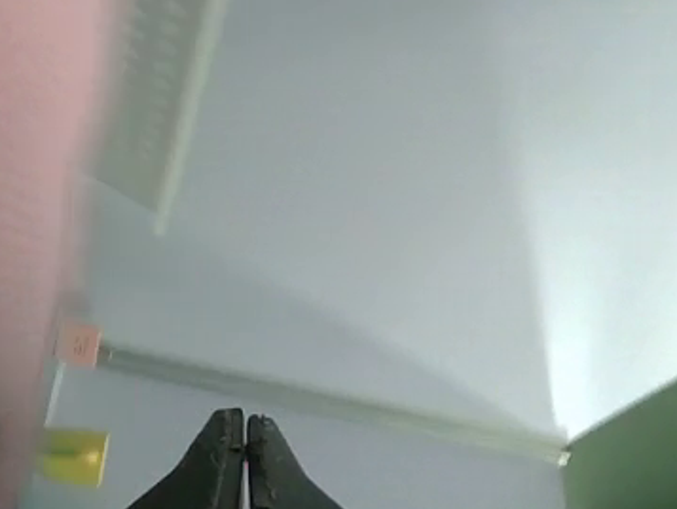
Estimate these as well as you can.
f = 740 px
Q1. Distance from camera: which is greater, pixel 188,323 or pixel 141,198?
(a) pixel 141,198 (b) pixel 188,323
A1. (b) pixel 188,323

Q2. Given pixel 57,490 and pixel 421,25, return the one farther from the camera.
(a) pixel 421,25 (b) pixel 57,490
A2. (b) pixel 57,490

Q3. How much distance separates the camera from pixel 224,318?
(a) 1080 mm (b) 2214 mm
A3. (a) 1080 mm

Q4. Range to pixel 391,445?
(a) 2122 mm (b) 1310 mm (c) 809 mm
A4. (b) 1310 mm

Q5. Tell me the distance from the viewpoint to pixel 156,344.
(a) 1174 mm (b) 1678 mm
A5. (a) 1174 mm

